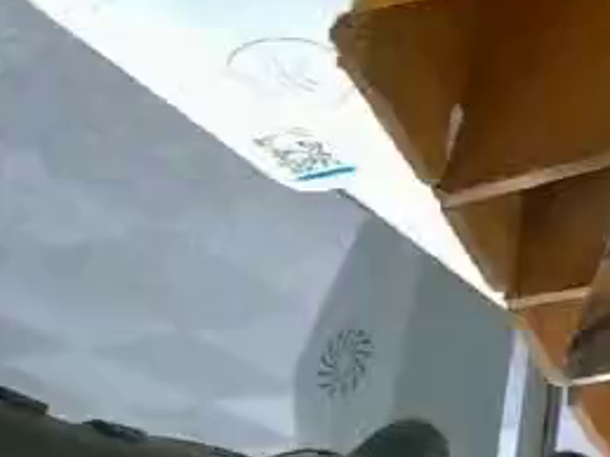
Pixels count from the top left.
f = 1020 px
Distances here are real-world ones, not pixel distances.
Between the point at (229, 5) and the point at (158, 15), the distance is 0.018 m.
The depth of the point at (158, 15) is 0.248 m.
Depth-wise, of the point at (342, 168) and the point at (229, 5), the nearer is the point at (229, 5).
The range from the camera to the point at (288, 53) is 0.251 m.
